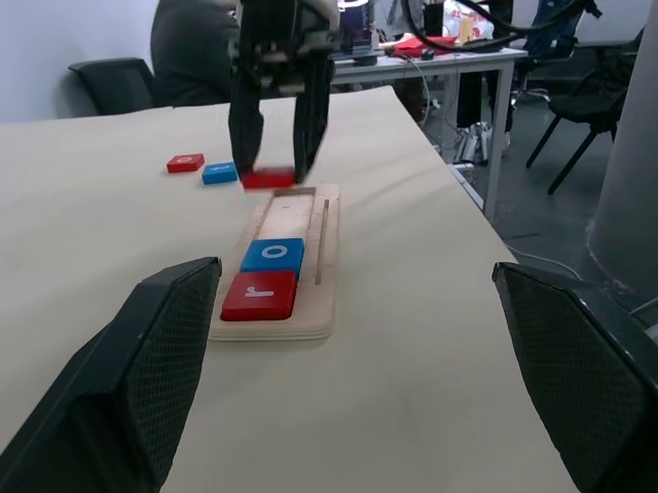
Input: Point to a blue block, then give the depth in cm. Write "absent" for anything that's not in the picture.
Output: (x=218, y=173), 35.9 centimeters
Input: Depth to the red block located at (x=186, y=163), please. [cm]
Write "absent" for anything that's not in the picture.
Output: That's 40.4 centimeters.
